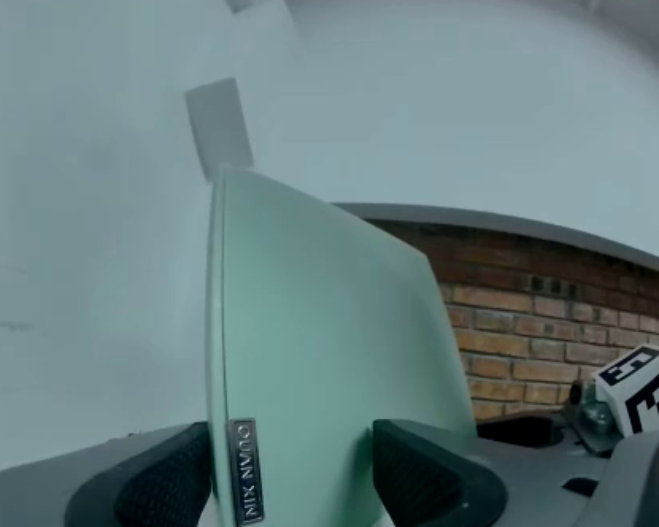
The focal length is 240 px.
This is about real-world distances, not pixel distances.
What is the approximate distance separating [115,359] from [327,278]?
1.525 feet

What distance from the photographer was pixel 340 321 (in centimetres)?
12.0

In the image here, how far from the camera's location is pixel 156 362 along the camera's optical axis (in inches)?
16.19

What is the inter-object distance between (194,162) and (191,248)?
0.730 feet

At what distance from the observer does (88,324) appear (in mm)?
272

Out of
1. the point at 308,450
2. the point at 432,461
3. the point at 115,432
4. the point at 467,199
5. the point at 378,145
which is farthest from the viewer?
the point at 378,145

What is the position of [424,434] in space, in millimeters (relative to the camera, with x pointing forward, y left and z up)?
(76, -39, -63)

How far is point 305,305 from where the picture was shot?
11.2cm

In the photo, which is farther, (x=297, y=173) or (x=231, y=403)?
(x=297, y=173)

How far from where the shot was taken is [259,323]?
0.316 ft

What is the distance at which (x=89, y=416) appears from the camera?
0.777 feet

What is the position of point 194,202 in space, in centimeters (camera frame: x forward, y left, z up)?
(55.3, 33.5, 16.7)

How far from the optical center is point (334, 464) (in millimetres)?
85

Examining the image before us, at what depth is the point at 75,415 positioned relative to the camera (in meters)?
0.212

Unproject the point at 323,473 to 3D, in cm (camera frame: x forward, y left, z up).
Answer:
(8.1, -0.1, -9.0)

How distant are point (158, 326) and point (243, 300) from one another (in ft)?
1.580

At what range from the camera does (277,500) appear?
64 millimetres

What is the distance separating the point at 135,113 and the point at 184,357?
547mm

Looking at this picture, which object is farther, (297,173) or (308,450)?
(297,173)

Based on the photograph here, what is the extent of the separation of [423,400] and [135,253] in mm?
516

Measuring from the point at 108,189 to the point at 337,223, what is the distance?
437 mm

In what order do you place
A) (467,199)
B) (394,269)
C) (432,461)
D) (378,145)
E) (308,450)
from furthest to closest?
(378,145)
(467,199)
(394,269)
(308,450)
(432,461)
